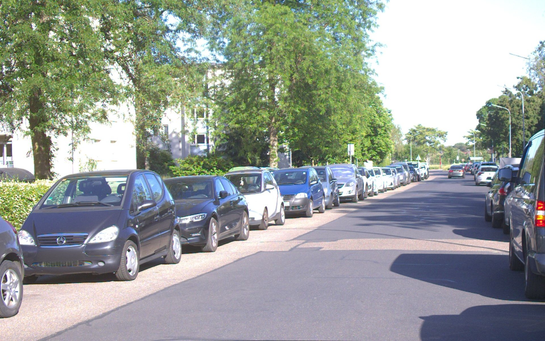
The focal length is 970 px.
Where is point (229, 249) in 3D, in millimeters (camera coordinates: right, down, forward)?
(-804, 1576, 18846)

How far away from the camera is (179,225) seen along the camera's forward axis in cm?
1564

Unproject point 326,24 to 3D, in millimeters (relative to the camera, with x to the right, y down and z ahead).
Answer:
(3892, -9806, 67387)

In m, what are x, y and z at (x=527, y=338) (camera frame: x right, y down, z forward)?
(2.28, 1.51, 8.64)

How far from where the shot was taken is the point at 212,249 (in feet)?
59.0

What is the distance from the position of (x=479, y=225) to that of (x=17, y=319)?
15867 millimetres

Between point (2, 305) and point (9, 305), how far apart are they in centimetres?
9

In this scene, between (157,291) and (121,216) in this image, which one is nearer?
(157,291)

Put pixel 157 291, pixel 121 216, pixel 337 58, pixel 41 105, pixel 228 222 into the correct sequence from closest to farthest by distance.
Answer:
pixel 157 291 < pixel 121 216 < pixel 228 222 < pixel 41 105 < pixel 337 58

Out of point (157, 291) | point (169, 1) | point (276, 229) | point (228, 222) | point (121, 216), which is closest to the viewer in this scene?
point (157, 291)

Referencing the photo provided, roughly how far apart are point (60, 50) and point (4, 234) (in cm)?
1863

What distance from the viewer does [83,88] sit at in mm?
25904

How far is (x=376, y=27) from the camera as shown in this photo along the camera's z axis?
70.7 metres

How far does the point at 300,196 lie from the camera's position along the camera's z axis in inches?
1170

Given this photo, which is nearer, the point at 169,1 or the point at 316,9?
the point at 169,1

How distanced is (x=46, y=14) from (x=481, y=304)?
18584 millimetres

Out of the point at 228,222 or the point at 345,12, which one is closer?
the point at 228,222

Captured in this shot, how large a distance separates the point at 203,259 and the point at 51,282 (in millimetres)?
3466

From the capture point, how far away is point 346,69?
65953 mm

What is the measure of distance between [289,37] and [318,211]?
35471 millimetres

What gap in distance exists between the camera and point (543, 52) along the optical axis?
71.0 m

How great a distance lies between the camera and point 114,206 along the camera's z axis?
13844 mm

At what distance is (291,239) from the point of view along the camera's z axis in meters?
20.6
